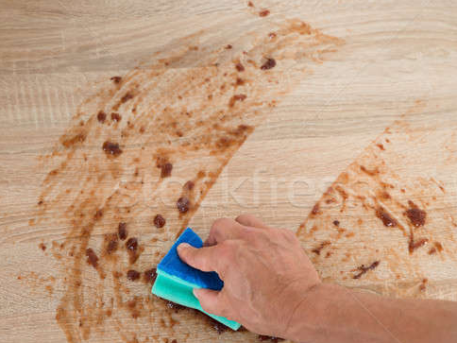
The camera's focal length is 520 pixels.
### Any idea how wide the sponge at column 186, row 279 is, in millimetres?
60 millimetres wide.

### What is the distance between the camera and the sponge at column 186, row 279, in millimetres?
It's roughly 501 millimetres from the lens.

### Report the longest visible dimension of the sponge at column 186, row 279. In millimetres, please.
Estimated 100 millimetres.

